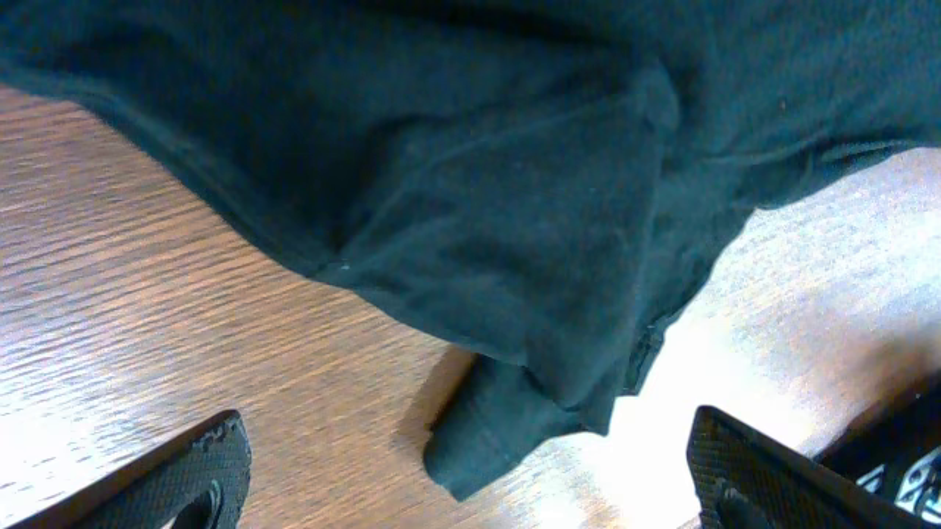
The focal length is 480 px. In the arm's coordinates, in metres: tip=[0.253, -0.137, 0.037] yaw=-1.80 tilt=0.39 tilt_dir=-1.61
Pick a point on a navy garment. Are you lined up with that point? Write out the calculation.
Navy garment: pixel (502, 162)
Spot straight below the gripper: (404, 321)
Error right in the picture ≈ 0.029 m
Error up in the picture ≈ 0.044 m
Picture right, in the arm's axes = (cos(yaw), sin(yaw)) = (cos(-1.80), sin(-1.80)) = (-0.227, -0.974)
Picture up, in the arm's axes = (-sin(yaw), cos(yaw)) = (0.974, -0.227)
Move = error right × picture right + error up × picture up = 0.029 × (-0.227, -0.974) + 0.044 × (0.974, -0.227) = (0.036, -0.038) m
Goal = tip + move = (0.253, -0.137) + (0.036, -0.038) = (0.289, -0.175) m
Length of the move = √(0.036² + (-0.038)²) = 0.052 m
Lined up (within 0.02 m)? 0.052 ≥ 0.02, so no
